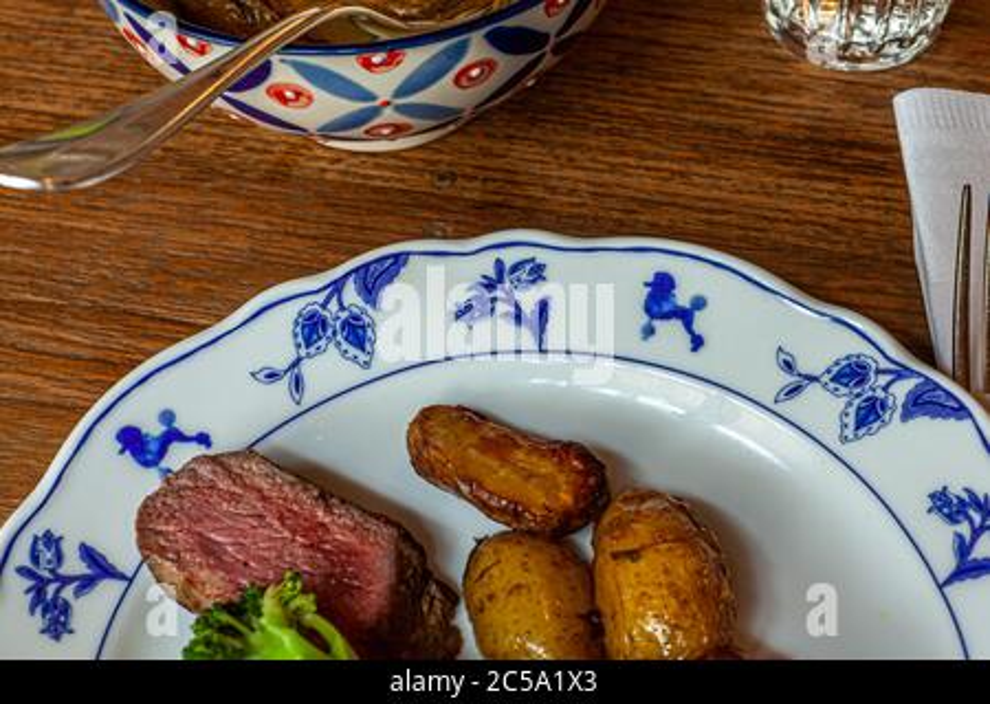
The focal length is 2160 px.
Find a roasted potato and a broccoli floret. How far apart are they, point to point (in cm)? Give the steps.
Roasted potato: pixel (509, 471), depth ≈ 53.8 cm
Broccoli floret: pixel (267, 628), depth ≈ 50.1 cm
Difference across the image ≈ 6.6 cm
Depth difference = 53.8 − 50.1 = 3.7 cm
Total distance = √(difference across the image² + depth difference²) = √(6.6² + 3.7²) = 7.6 cm
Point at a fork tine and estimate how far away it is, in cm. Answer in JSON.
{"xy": [962, 293], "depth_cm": 57.8}
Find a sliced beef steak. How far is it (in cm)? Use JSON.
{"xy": [304, 537], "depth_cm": 54.1}
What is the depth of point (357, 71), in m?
0.571
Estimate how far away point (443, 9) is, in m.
0.614
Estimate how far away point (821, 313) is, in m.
0.569
